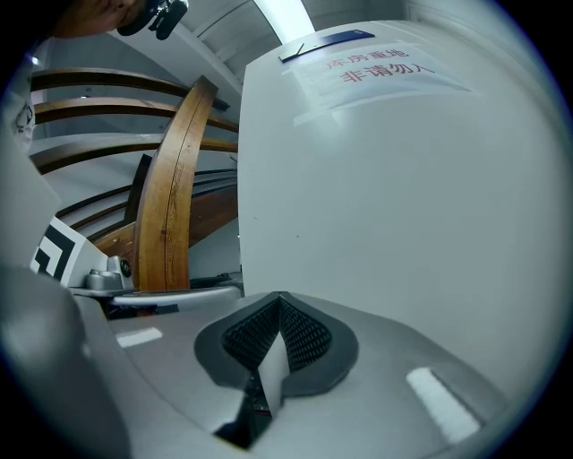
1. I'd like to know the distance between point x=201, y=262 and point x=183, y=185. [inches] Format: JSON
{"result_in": 63.6}
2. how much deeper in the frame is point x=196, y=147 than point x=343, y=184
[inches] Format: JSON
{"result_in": 12.6}
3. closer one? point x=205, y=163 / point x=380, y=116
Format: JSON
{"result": "point x=380, y=116"}
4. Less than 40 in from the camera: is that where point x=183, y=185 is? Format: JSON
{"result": true}
